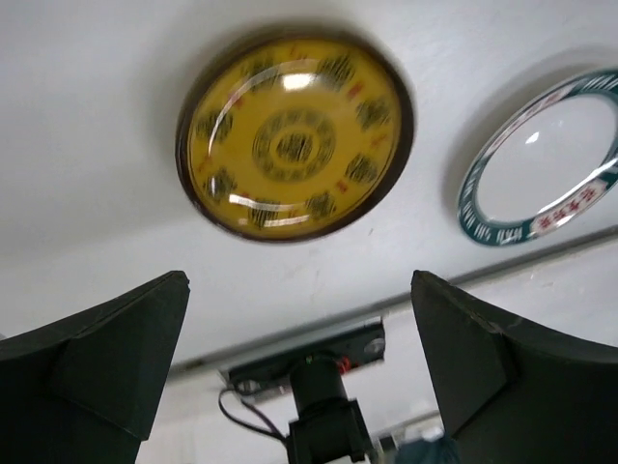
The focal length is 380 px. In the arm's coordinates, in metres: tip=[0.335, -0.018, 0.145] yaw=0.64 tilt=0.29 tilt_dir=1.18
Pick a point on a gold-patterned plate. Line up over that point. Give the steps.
Gold-patterned plate: pixel (296, 126)
Spot straight below the gripper: (255, 140)
Gap right in the picture ≈ 0.027 m
Gap up in the picture ≈ 0.006 m
Picture right, in the arm's axes = (cos(yaw), sin(yaw)) = (cos(0.64), sin(0.64)) = (0.802, 0.597)
Picture up, in the arm's axes = (-sin(yaw), cos(yaw)) = (-0.597, 0.802)
Move = gap right × picture right + gap up × picture up = 0.027 × (0.802, 0.597) + 0.006 × (-0.597, 0.802) = (0.018, 0.021) m
Goal = tip + move = (0.335, -0.018) + (0.018, 0.021) = (0.353, 0.003) m
Distance to move = √(0.018² + 0.021²) = 0.028 m
Lined up to begin with (within 0.02 m)? 0.028 ≥ 0.02, so no
